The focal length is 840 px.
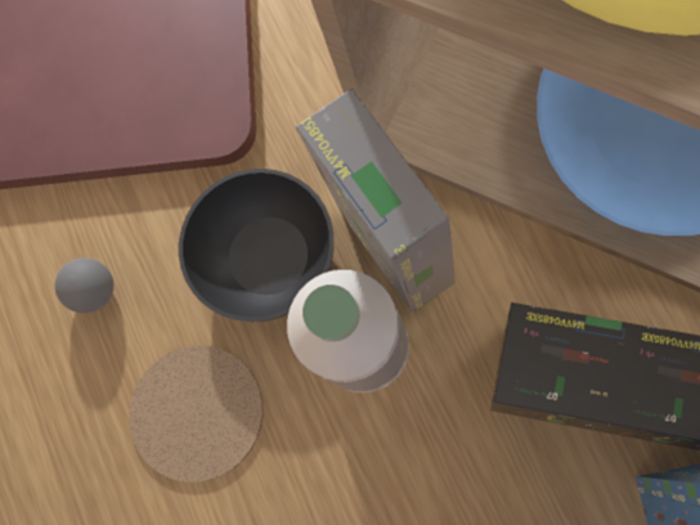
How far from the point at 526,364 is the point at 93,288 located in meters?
0.308

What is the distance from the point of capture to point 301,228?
0.622 meters

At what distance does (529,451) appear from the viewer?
1.869ft

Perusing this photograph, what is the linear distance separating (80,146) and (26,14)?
125 millimetres

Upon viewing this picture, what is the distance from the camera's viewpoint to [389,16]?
1.686 ft

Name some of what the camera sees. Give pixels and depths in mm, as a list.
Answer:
- box [381,198]: 447 mm
- coaster [196,413]: 604 mm
- bowl [255,243]: 627 mm

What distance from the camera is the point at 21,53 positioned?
2.267 ft

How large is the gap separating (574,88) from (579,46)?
0.795 feet

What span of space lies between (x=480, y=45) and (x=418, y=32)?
6.1 centimetres

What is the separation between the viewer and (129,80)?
26.47 inches

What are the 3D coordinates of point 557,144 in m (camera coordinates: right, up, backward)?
(0.145, 0.082, -0.581)

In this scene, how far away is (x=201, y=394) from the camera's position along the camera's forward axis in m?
0.607

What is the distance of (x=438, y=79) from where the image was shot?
62.6 cm

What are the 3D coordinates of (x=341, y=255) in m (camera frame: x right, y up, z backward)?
(-0.006, 0.005, -0.620)

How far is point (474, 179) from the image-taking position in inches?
23.81
